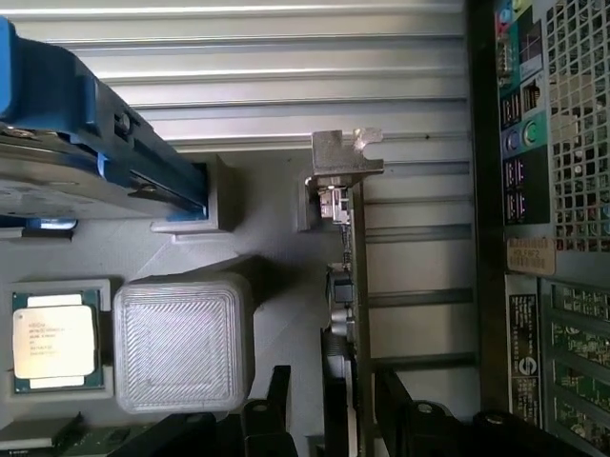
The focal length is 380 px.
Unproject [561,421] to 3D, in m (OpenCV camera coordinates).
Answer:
(0.142, 0.104, 0.205)

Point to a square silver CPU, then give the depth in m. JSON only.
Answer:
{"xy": [53, 341], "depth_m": 0.198}

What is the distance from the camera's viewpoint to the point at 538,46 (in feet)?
0.58

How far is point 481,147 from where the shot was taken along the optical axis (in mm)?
212

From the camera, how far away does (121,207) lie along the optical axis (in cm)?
16.4

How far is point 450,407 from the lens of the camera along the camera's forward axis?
227mm

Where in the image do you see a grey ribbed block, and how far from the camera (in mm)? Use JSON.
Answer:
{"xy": [183, 344], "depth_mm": 79}

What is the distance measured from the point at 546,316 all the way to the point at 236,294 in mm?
199

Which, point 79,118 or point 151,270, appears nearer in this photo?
point 79,118

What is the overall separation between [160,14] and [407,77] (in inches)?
6.19

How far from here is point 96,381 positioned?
0.662 ft

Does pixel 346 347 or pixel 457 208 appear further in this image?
pixel 457 208

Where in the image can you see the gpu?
(359,287)

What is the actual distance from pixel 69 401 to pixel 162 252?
0.10 metres

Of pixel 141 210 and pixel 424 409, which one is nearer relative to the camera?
pixel 424 409

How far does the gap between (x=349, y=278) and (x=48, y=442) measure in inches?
6.86

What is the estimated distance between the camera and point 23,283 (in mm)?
203

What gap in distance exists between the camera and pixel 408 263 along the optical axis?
0.23 meters

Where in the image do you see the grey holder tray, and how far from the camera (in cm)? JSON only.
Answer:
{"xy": [277, 315], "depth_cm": 22.0}

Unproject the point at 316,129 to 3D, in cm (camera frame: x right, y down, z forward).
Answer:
(0.8, -6.4, 23.0)

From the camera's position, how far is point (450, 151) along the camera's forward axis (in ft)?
0.76
